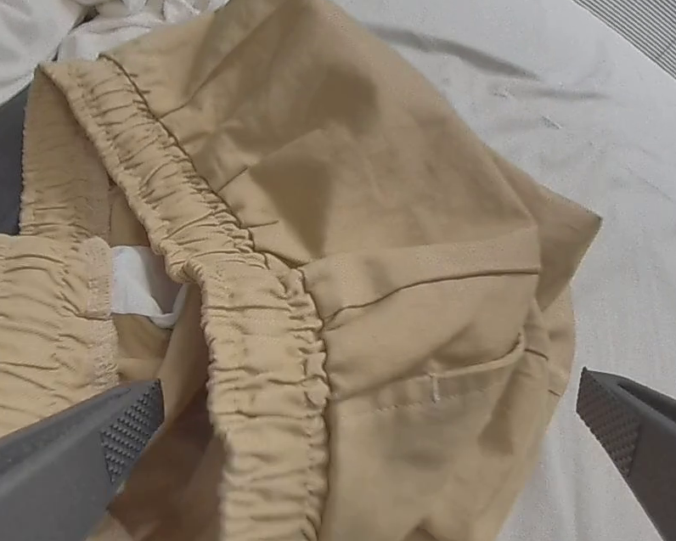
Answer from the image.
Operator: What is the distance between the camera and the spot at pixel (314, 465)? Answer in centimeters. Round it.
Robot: around 10 centimeters
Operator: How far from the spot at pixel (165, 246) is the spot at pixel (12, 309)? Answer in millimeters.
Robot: around 49 millimeters
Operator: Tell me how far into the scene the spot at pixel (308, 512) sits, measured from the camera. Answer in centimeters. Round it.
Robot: around 10 centimeters
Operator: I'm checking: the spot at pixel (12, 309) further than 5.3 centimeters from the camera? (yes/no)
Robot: yes
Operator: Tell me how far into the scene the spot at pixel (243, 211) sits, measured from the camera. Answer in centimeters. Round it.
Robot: around 15 centimeters
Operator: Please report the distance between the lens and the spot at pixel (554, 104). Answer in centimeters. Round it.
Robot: around 46 centimeters
